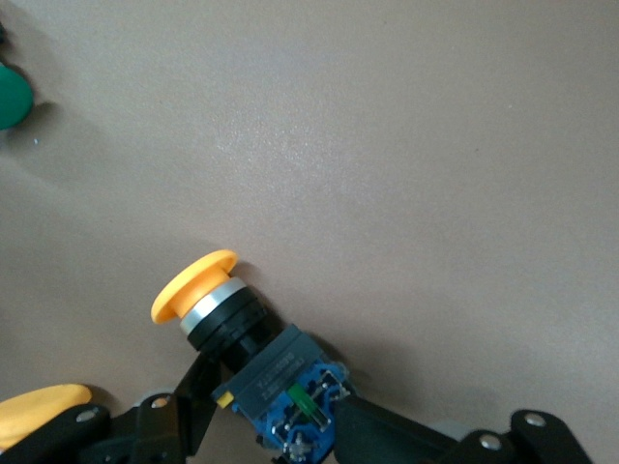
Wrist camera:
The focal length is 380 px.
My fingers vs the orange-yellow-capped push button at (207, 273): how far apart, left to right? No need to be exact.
I'd say 3 centimeters to the left.
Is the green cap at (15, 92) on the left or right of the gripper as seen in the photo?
For the green cap at (15, 92), it's left.
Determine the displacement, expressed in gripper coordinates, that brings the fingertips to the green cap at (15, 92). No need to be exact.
The gripper should go 12 centimeters to the left, 12 centimeters up and 1 centimeter forward.
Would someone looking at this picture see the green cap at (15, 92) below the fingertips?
No.
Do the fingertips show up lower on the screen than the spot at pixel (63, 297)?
Yes.
